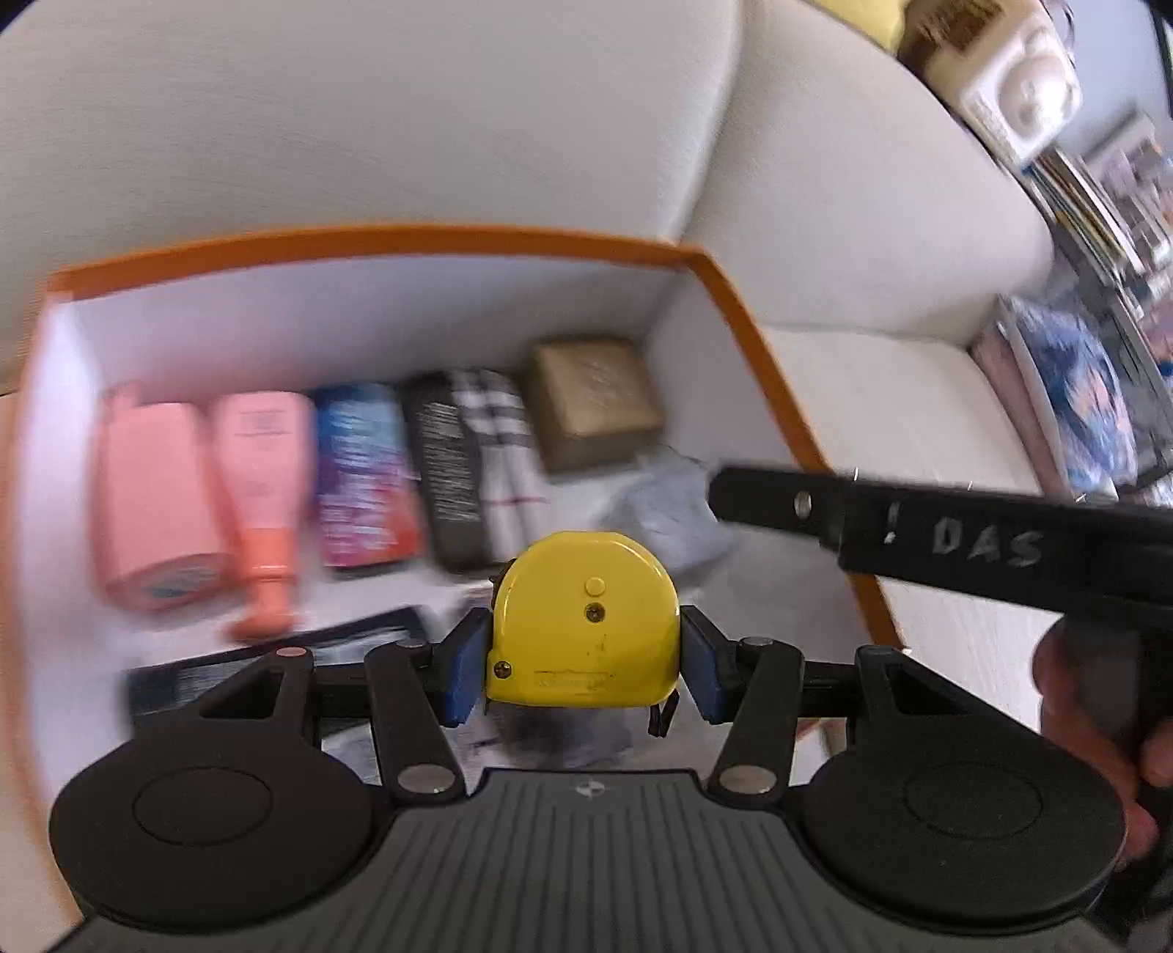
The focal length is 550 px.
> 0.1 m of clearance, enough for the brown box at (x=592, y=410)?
yes
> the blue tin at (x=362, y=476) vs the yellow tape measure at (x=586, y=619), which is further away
blue tin
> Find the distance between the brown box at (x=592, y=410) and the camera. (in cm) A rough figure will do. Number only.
26
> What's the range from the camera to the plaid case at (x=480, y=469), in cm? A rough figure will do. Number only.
25
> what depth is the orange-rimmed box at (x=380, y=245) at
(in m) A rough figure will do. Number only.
0.18
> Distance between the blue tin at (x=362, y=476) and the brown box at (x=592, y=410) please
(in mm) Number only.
113
